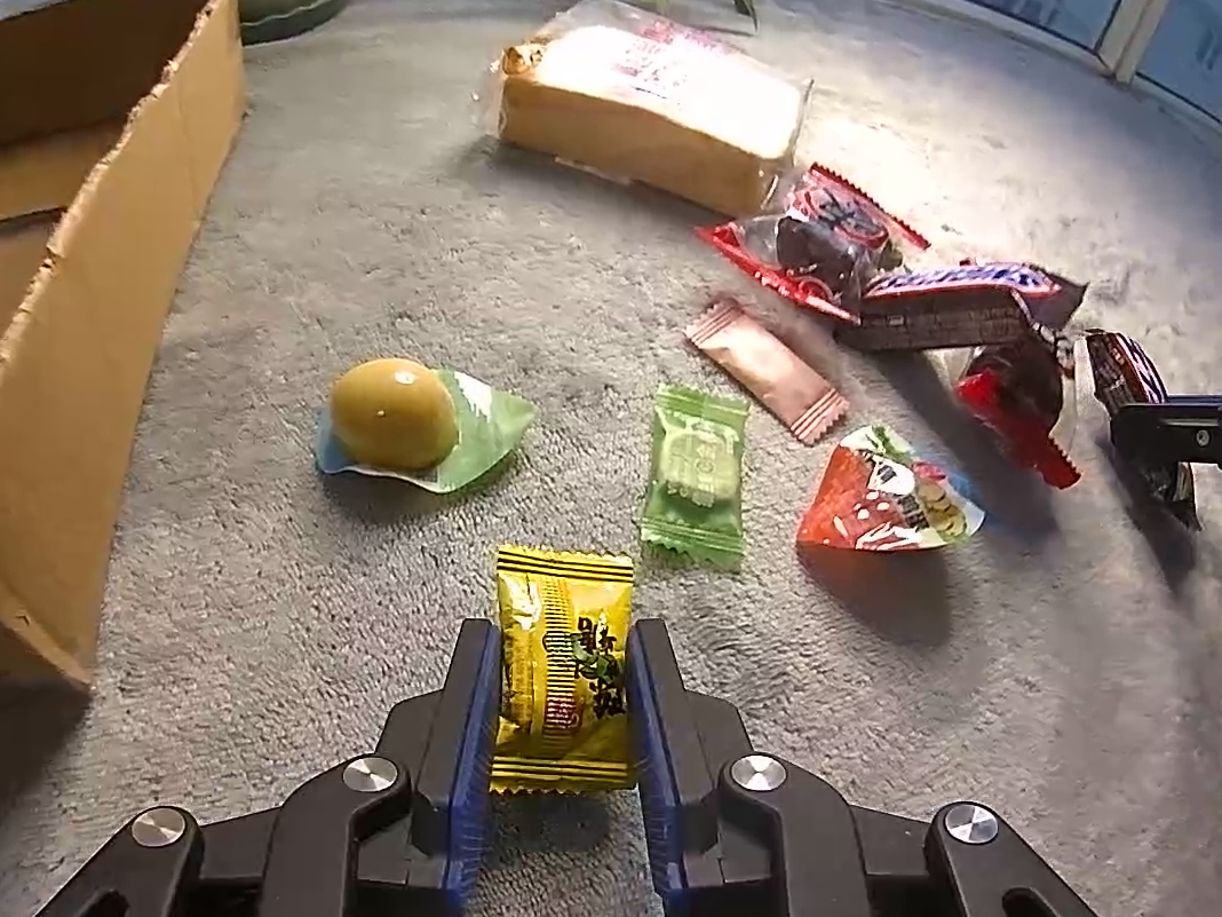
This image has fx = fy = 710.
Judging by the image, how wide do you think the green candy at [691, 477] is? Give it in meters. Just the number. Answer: 0.023
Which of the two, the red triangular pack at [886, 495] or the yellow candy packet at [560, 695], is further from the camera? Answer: red triangular pack
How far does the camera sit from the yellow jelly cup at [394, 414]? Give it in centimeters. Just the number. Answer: 15.2
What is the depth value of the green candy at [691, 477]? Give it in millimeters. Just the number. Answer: 167
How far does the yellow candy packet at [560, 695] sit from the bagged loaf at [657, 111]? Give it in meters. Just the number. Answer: 0.198
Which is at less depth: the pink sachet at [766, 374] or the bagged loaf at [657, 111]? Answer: pink sachet
